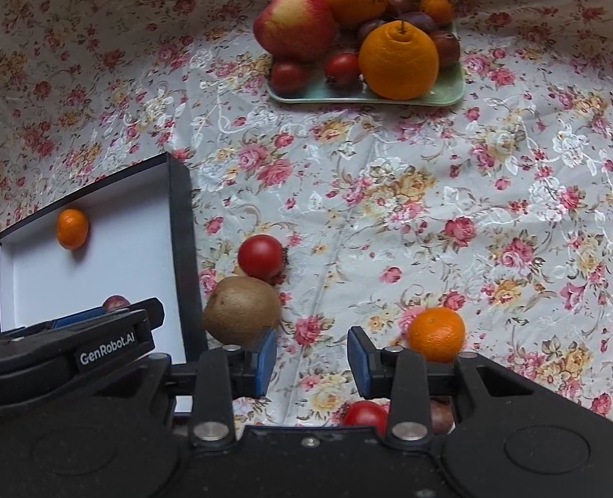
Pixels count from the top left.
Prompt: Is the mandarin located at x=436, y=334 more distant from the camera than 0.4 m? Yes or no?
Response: No.

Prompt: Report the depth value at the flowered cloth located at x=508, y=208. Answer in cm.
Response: Roughly 23.3 cm.

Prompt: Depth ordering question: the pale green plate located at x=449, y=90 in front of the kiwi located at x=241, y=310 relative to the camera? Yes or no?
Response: No.

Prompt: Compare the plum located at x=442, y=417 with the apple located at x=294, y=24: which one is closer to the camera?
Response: The plum.

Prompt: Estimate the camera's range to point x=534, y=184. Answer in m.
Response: Roughly 0.232 m.

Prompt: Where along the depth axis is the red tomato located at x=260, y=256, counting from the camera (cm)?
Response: Roughly 24.1 cm.

